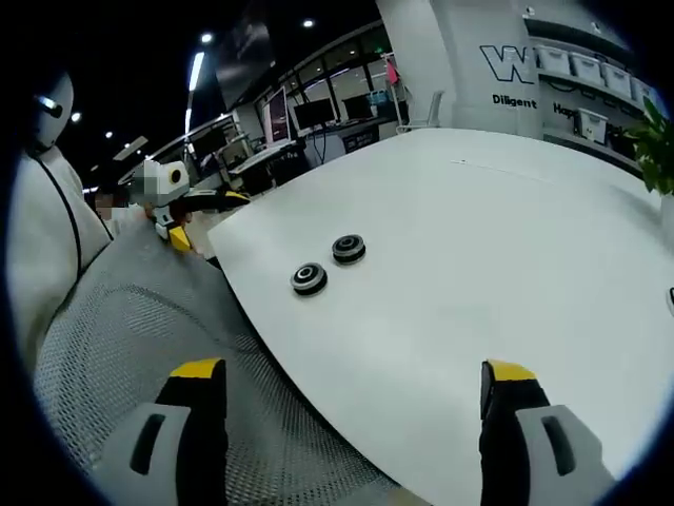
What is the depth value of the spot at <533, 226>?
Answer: 23.9 centimetres
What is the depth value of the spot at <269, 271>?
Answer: 32.0 centimetres
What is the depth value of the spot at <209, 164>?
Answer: 309.7 centimetres
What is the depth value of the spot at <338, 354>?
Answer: 18.8 centimetres
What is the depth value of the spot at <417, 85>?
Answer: 187.2 centimetres
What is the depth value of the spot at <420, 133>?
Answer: 91.8 centimetres
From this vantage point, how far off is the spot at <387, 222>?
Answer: 33.8 centimetres
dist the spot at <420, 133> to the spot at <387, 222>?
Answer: 85.5 centimetres
